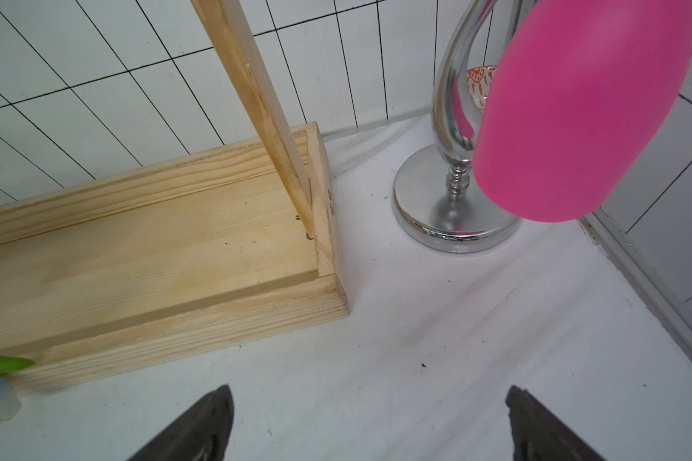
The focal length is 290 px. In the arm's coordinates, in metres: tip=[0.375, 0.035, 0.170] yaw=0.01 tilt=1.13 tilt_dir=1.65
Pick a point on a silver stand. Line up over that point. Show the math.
Silver stand: at (445, 213)
Spot straight below the gripper: (398, 449)
Gap right in the picture ≈ 0.063 m
Gap up in the picture ≈ 0.191 m
Picture right, in the arm's axes = (cos(yaw), sin(yaw)) = (cos(0.01), sin(0.01)) = (1.000, 0.010)
Picture up, in the arm's axes = (-sin(yaw), cos(yaw)) = (-0.010, 1.000)
Move = gap right * picture right + gap up * picture up = 0.063 * (1.000, 0.010) + 0.191 * (-0.010, 1.000) = (0.061, 0.192) m
New position = tip + move = (0.375, 0.035) + (0.061, 0.192) = (0.436, 0.227) m
Length of the move = sqrt(0.061^2 + 0.192^2) = 0.201 m
Lined up already (within 0.02 m)? 0.201 >= 0.02, so no
